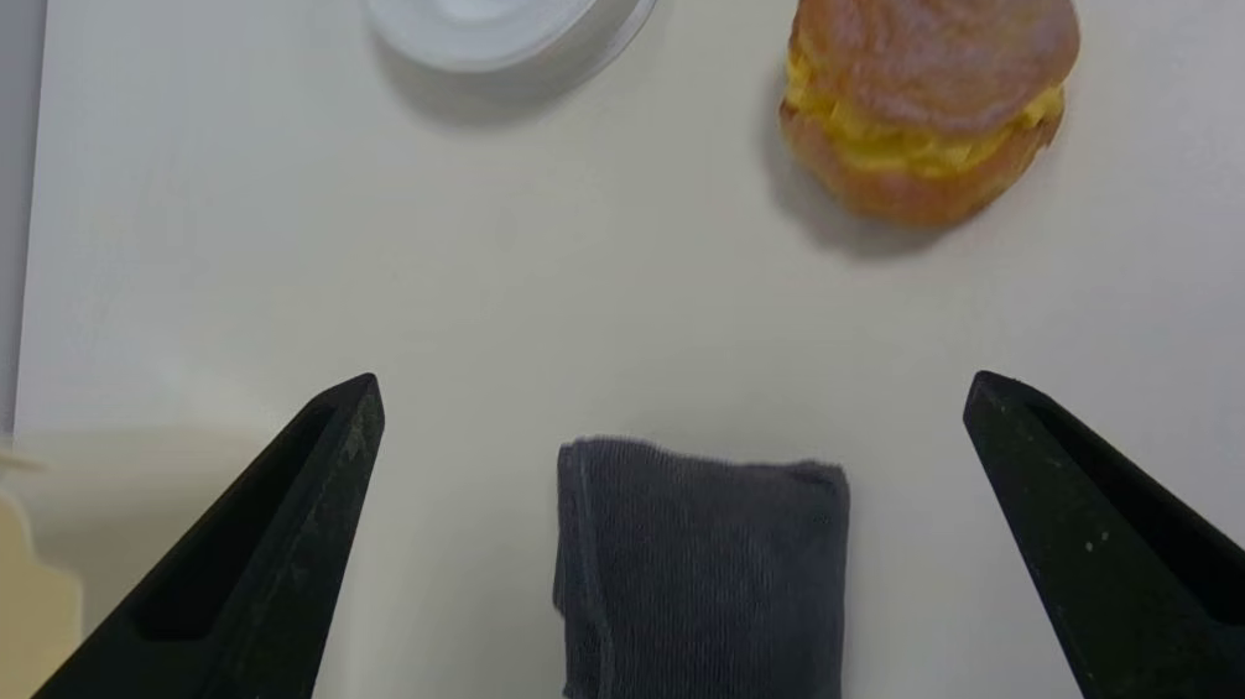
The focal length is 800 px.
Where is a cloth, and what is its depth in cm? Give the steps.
Pixel: (703, 616)
Opposite edges: (564, 622), (844, 632)
Apparent size = sqrt((844 - 564)^2 + (632 - 622)^2) = 280 px
Physical size: about 8.7 cm
Distance from the camera = focal length * physical size / apparent size = 800 * 8.7 / 280 = 24.9 cm
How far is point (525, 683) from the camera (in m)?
0.302
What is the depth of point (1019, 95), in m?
0.185
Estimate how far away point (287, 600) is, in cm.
8.6
